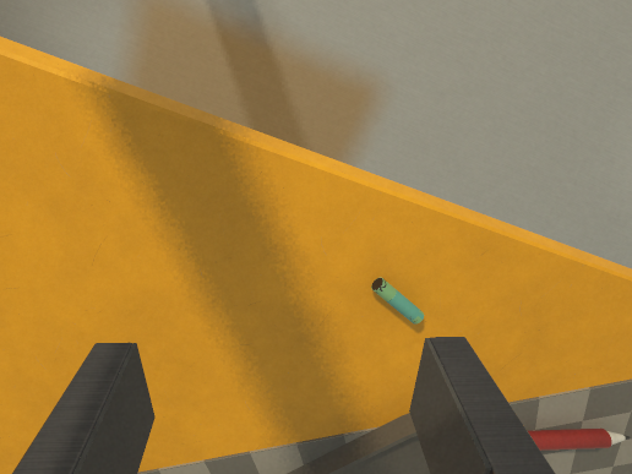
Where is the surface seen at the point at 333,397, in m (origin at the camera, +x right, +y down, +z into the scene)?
(0.014, 0.130, 0.322)

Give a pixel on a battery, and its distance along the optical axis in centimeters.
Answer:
(397, 300), 26.9 centimeters

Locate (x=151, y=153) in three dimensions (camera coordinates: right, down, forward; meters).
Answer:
(-0.090, -0.045, 0.216)

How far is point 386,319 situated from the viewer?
11.38 inches

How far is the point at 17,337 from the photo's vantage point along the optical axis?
26.2 centimetres

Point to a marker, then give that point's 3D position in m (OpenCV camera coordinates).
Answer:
(575, 439), at (0.224, 0.176, 0.356)

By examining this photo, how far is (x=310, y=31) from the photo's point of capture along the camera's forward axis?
3.421ft

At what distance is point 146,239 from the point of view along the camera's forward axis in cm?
23.9

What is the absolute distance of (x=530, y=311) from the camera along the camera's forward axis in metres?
0.300

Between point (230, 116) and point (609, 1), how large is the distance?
39.85 inches

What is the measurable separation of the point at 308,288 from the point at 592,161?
4.474 feet

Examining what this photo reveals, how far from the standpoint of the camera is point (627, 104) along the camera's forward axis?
1.231 metres

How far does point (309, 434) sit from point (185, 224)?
0.218 m

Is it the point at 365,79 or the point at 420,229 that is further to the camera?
the point at 365,79

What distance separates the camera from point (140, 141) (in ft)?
0.698

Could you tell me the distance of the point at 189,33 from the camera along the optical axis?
1.012 metres

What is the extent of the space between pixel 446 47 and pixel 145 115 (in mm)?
1079

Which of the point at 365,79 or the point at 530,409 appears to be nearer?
the point at 530,409

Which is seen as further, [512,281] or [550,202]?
[550,202]
